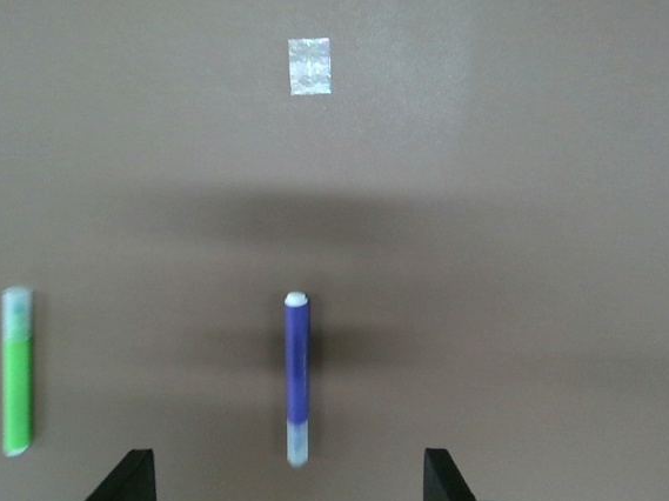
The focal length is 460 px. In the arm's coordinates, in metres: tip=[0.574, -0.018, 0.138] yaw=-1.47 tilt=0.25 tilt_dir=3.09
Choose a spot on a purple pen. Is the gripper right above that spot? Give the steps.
Purple pen: pixel (299, 378)
Going straight down, the gripper lands at: (311, 306)
Offset right in the image ~ -0.009 m
Offset up in the image ~ -0.050 m
Image right, in the arm's axes = (cos(yaw), sin(yaw)) = (cos(-1.47), sin(-1.47)) = (0.101, -0.995)
Image up, in the arm's axes = (-sin(yaw), cos(yaw)) = (0.995, 0.101)
Move = offset right * image right + offset up * image up = -0.009 * (0.101, -0.995) + (-0.050) * (0.995, 0.101) = (-0.051, 0.004) m
Goal = tip + move = (0.574, -0.018) + (-0.051, 0.004) = (0.523, -0.014) m
Distance to move = sqrt((-0.051)**2 + 0.004**2) = 0.051 m
Lined up (within 0.02 m)? 0.051 >= 0.02, so no
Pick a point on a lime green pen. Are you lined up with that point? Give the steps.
Lime green pen: pixel (17, 372)
Going straight down, the gripper lands at: (311, 306)
Offset right in the image ~ -0.212 m
Offset up in the image ~ -0.047 m
Image right, in the arm's axes = (cos(yaw), sin(yaw)) = (cos(-1.47), sin(-1.47)) = (0.101, -0.995)
Image up, in the arm's axes = (-sin(yaw), cos(yaw)) = (0.995, 0.101)
Move = offset right * image right + offset up * image up = -0.212 * (0.101, -0.995) + (-0.047) * (0.995, 0.101) = (-0.068, 0.206) m
Goal = tip + move = (0.574, -0.018) + (-0.068, 0.206) = (0.506, 0.188) m
Distance to move = sqrt((-0.068)**2 + 0.206**2) = 0.217 m
Lined up (within 0.02 m)? 0.217 >= 0.02, so no
